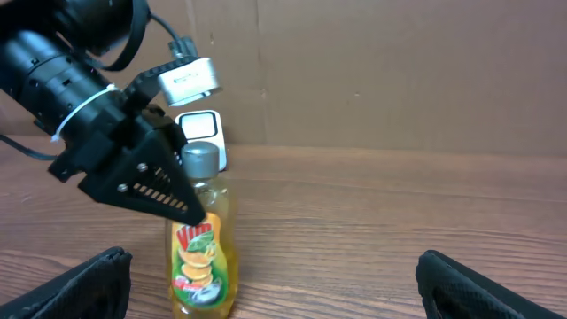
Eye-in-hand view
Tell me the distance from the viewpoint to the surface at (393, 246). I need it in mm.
About 351 millimetres
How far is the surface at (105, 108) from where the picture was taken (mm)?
About 195 millimetres
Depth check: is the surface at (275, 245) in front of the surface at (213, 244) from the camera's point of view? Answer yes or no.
No
